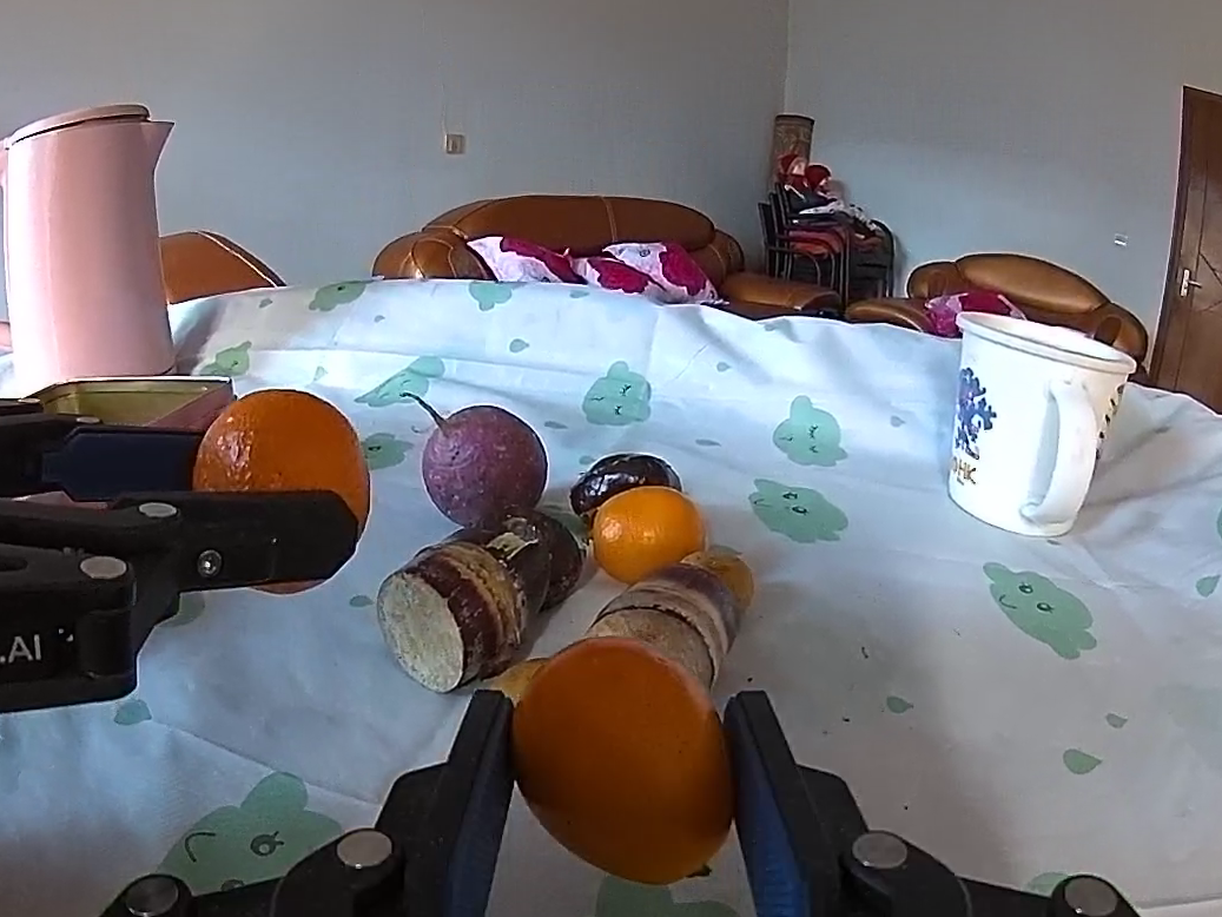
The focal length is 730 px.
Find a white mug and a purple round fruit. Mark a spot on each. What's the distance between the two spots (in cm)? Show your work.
White mug: pixel (1041, 390), depth ≈ 28.6 cm
Purple round fruit: pixel (484, 460), depth ≈ 27.2 cm
Difference in the image plane ≈ 24.7 cm
Depth difference = 28.6 - 27.2 = 1.4 cm
Total distance = √(difference in the image plane² + depth difference²) = √(24.7² + 1.4²) = 24.7 cm
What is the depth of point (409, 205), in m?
2.723
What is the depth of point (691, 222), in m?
3.539
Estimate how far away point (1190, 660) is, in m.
0.213
